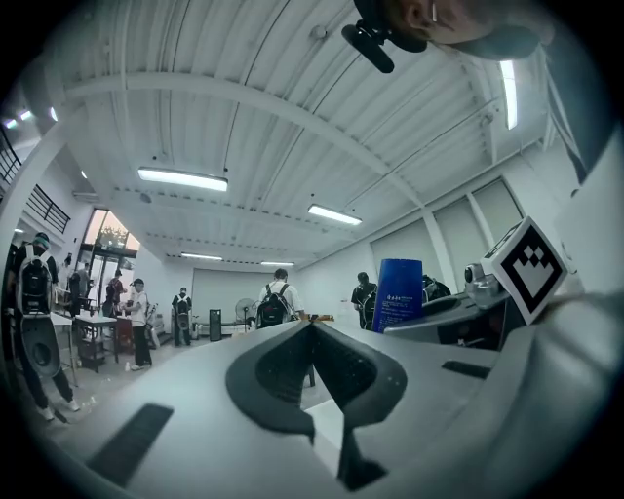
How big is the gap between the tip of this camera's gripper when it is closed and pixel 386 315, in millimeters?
91

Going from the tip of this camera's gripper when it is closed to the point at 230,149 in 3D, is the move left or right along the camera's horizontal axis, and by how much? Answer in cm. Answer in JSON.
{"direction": "left", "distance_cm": 103.1}

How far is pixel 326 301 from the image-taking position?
17.187 ft

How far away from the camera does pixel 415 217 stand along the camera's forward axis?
9.898 feet

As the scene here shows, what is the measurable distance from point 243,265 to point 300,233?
306.5cm

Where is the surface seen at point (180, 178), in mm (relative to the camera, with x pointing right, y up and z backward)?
(-1597, 856, -1343)

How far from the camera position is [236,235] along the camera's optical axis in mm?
3685

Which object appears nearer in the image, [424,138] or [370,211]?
[424,138]

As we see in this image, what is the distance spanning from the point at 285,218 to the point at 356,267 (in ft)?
8.433

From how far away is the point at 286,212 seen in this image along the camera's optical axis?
9.820 ft

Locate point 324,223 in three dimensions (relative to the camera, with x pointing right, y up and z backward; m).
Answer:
(0.295, 0.626, -3.594)

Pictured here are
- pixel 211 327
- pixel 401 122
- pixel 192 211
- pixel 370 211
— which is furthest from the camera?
pixel 211 327

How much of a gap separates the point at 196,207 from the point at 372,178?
3.105 m

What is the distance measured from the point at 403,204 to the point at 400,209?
139 millimetres

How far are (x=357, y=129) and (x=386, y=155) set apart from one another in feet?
2.189

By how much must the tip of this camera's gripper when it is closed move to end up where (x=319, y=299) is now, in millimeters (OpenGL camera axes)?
(268, -1924, -5454)

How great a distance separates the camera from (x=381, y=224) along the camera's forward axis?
11.633ft

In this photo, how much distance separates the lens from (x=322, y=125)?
1316 millimetres

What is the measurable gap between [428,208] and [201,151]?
426.9 cm

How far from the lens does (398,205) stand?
3050mm

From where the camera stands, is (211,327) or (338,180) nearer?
(338,180)

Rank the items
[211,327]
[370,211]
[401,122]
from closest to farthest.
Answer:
1. [401,122]
2. [370,211]
3. [211,327]

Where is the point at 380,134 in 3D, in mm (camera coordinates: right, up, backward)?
(875, 1473, -1505)

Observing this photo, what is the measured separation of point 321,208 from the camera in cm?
235.4

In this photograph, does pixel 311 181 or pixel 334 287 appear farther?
pixel 334 287

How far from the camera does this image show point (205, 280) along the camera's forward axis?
4846mm

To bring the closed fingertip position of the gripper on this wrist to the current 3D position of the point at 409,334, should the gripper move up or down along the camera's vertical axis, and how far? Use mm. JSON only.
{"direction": "down", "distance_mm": 24}
